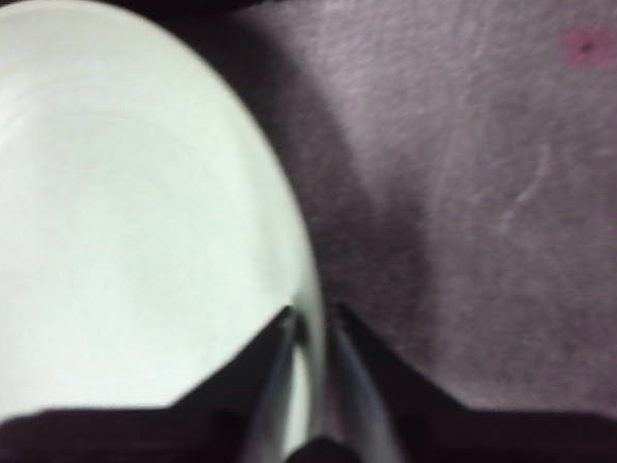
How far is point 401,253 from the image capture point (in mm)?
133

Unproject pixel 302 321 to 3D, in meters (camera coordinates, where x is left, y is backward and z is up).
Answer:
(0.002, -0.129, -0.025)

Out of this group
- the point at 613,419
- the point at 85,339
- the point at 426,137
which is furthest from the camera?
the point at 85,339

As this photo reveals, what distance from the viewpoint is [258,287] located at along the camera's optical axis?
0.480ft

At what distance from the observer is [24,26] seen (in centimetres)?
16.1

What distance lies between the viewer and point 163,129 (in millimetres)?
156

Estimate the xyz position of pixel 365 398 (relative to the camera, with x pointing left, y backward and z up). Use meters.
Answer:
(-0.011, -0.090, -0.032)

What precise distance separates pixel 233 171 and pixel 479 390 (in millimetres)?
95

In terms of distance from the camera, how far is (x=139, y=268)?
0.17m

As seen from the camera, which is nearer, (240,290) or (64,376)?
(240,290)

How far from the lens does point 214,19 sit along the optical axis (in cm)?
15.7

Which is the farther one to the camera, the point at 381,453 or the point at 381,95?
the point at 381,95

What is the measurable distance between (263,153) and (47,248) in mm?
97

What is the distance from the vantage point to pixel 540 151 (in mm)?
118

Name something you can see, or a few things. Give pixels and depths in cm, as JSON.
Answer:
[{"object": "pale green plate", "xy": [120, 217], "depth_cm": 16.6}]

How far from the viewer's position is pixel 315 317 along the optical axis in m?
0.13

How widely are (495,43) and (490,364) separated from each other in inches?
3.31

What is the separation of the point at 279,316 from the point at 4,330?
0.13 m
